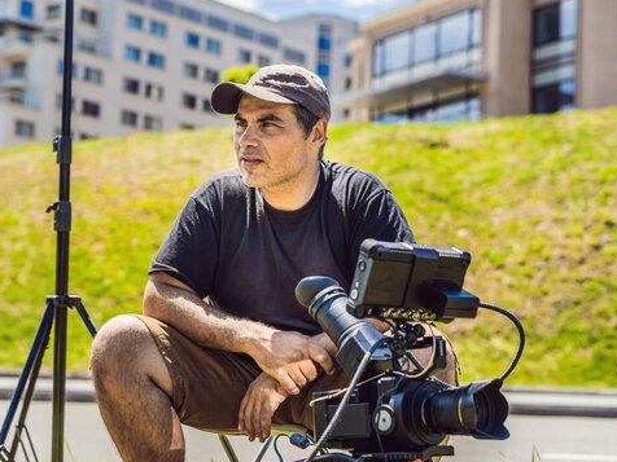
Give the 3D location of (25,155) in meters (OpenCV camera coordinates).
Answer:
(-6.59, -1.75, 22.72)

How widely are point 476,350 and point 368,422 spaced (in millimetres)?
10587

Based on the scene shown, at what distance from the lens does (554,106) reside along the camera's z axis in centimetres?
3789

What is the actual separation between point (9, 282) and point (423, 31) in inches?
1170

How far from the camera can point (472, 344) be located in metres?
12.8

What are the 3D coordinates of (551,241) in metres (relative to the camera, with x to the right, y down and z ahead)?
(3.62, 0.15, 14.82)

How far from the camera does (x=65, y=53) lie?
3.81m

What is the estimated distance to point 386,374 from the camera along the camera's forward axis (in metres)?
2.36

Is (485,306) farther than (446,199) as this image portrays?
No

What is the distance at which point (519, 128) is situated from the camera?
19.8 m

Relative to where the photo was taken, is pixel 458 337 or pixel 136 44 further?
pixel 136 44

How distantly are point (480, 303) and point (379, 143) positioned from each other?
58.4ft

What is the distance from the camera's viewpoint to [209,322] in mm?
3036

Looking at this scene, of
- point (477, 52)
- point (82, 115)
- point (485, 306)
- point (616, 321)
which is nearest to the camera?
point (485, 306)

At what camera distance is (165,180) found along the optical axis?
19.4m

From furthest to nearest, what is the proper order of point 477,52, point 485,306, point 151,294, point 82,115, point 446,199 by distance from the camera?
point 82,115 > point 477,52 > point 446,199 > point 151,294 > point 485,306

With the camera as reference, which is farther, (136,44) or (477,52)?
(136,44)

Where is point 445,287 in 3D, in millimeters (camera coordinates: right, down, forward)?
(330, 138, 2395)

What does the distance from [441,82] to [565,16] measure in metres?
5.71

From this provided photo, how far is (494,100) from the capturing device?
38.4m

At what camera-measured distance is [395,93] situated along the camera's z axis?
43751 millimetres

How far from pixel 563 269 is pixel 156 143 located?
11132mm

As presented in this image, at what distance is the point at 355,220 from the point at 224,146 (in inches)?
723
